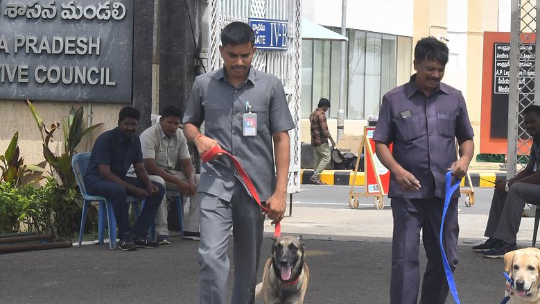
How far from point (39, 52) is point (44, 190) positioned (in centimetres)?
168

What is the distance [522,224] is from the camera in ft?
49.8

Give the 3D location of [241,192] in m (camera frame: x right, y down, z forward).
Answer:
(-0.15, 0.22, 6.49)

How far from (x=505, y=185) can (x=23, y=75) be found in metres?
5.40

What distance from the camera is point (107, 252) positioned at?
452 inches

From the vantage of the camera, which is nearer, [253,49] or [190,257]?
[253,49]

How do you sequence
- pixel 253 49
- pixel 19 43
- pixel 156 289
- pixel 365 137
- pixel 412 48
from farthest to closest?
pixel 412 48
pixel 365 137
pixel 19 43
pixel 156 289
pixel 253 49

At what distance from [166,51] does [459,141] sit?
595 centimetres

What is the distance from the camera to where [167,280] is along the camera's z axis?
981 centimetres

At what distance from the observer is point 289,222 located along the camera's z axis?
15242mm

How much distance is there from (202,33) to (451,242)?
6.02 metres

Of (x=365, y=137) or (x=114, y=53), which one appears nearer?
(x=114, y=53)

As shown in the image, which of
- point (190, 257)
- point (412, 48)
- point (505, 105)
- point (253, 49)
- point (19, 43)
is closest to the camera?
point (253, 49)

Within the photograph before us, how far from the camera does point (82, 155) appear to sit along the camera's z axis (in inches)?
484

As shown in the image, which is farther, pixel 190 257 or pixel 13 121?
pixel 13 121

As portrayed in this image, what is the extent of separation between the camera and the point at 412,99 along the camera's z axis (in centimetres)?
725

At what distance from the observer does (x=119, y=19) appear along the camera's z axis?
13102mm

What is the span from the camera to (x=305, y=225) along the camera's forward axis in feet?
48.9

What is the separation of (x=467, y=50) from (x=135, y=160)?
23174 millimetres

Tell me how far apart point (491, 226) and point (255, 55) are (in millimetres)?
3369

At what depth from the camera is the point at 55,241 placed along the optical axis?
468 inches

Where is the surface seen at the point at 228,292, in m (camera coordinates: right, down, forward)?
(-0.32, 1.08, 9.18)

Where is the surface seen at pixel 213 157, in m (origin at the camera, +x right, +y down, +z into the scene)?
(-0.31, 0.03, 6.42)
